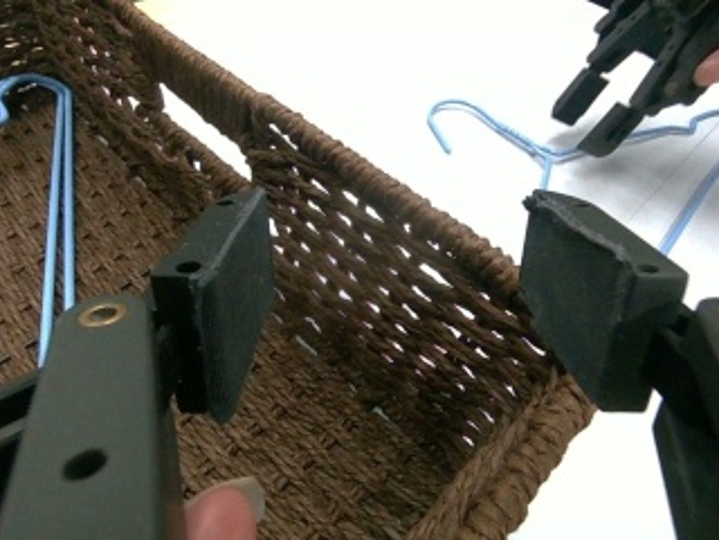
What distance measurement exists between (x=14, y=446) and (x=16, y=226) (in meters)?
0.25

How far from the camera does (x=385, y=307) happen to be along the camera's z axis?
7.13 inches

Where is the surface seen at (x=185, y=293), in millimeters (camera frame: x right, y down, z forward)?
(-27, 4, 76)

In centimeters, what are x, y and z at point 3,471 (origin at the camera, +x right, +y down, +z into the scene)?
(-4.7, 2.7, 6.4)

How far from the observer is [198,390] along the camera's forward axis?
0.270ft

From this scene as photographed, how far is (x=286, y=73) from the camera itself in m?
0.40

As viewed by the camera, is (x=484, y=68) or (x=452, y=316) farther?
(x=484, y=68)

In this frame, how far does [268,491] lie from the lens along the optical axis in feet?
0.65

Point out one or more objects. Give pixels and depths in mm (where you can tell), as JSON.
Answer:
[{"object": "basket wall", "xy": [383, 259], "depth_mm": 171}, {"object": "table hanger", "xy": [549, 154]}]

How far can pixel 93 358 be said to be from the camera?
0.217ft

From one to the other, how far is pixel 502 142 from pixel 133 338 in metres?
0.35

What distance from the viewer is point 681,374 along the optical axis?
0.235ft

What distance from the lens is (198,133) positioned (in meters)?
0.34

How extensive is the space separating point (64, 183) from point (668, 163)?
42.9 cm

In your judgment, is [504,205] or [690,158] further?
[690,158]

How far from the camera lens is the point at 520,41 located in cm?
47.8

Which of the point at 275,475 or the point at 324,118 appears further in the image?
the point at 324,118
